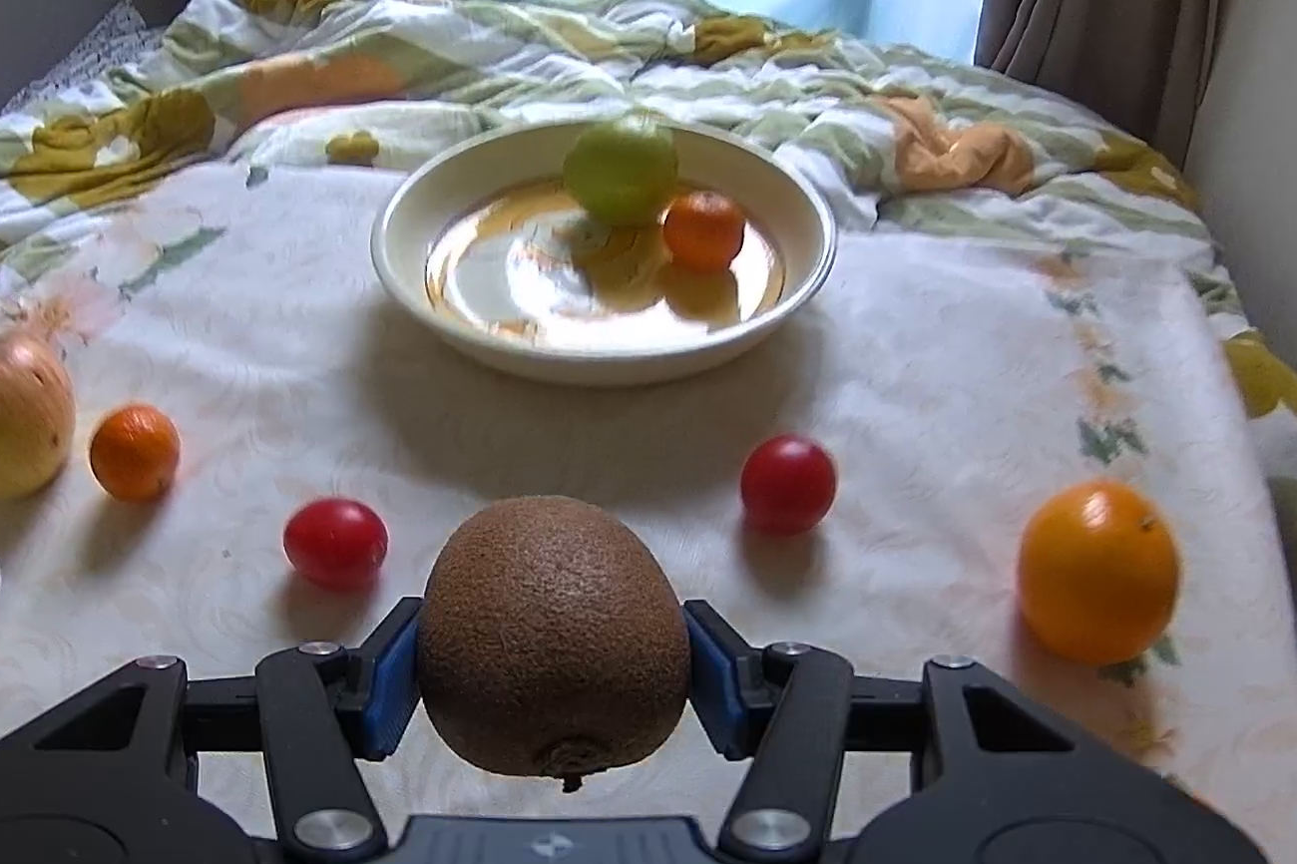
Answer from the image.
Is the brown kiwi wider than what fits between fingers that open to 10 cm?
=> No
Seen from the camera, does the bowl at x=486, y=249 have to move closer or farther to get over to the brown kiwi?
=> closer
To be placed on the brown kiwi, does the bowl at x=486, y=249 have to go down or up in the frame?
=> down
